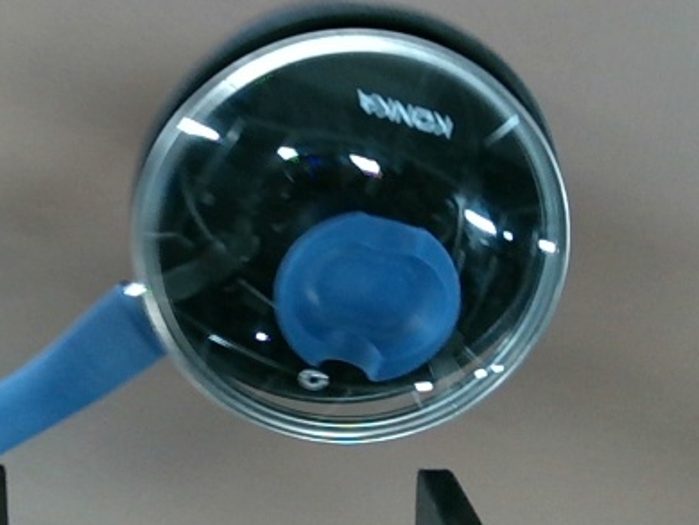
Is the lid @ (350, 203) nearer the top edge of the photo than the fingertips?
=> Yes.
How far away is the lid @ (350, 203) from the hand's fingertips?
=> 115 mm.
